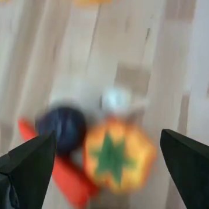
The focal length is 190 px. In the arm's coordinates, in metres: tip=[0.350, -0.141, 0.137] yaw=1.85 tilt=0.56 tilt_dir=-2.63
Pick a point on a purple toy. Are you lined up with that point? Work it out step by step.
Purple toy: at (61, 126)
Going straight down, the gripper lands at: (113, 140)
Gap right in the picture ≈ -0.055 m
Gap up in the picture ≈ 0.016 m
Picture right, in the arm's axes = (cos(yaw), sin(yaw)) = (cos(1.85), sin(1.85)) = (-0.276, 0.961)
Picture up, in the arm's axes = (-sin(yaw), cos(yaw)) = (-0.961, -0.276)
Move = gap right * picture right + gap up * picture up = -0.055 * (-0.276, 0.961) + 0.016 * (-0.961, -0.276) = (0.000, -0.057) m
New position = tip + move = (0.350, -0.141) + (0.000, -0.057) = (0.350, -0.198) m
Length of the move = sqrt(0.000^2 + (-0.057)^2) = 0.057 m
Lined up (within 0.02 m)? 0.057 >= 0.02, so no
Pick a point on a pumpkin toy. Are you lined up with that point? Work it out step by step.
Pumpkin toy: at (118, 156)
Going straight down, the gripper lands at: (113, 140)
Gap right in the picture ≈ 0.005 m
Gap up in the picture ≈ -0.016 m
Picture right, in the arm's axes = (cos(yaw), sin(yaw)) = (cos(1.85), sin(1.85)) = (-0.276, 0.961)
Picture up, in the arm's axes = (-sin(yaw), cos(yaw)) = (-0.961, -0.276)
Move = gap right * picture right + gap up * picture up = 0.005 * (-0.276, 0.961) + (-0.016) * (-0.961, -0.276) = (0.014, 0.009) m
New position = tip + move = (0.350, -0.141) + (0.014, 0.009) = (0.364, -0.132) m
Length of the move = sqrt(0.014^2 + 0.009^2) = 0.017 m
Lined up (within 0.02 m)? 0.017 < 0.02, so yes
